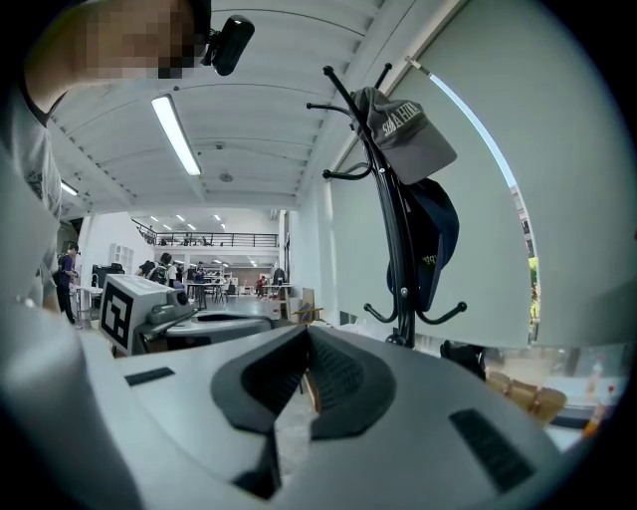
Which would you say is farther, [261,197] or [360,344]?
[261,197]

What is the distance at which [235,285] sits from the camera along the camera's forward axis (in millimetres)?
3201

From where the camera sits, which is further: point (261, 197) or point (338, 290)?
point (261, 197)

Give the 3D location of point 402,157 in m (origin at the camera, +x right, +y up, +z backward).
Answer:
(0.161, 0.175, -0.220)

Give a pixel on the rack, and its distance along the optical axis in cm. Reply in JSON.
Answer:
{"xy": [394, 228], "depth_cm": 25.7}

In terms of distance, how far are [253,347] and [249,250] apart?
3568mm

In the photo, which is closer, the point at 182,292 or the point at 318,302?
the point at 182,292

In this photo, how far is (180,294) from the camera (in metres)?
0.146

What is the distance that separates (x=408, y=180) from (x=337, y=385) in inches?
12.14

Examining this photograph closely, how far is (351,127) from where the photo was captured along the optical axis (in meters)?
0.315

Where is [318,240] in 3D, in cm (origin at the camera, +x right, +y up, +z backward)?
(6.8, 19.4, -202.7)

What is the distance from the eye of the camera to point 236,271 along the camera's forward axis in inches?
128.36

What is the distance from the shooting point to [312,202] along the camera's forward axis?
7.485ft

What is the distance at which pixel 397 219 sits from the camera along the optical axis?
0.257m

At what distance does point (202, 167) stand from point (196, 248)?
1.964 m

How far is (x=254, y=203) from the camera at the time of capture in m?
2.849

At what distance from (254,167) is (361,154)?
173.4cm

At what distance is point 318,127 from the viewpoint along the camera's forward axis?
155.8cm
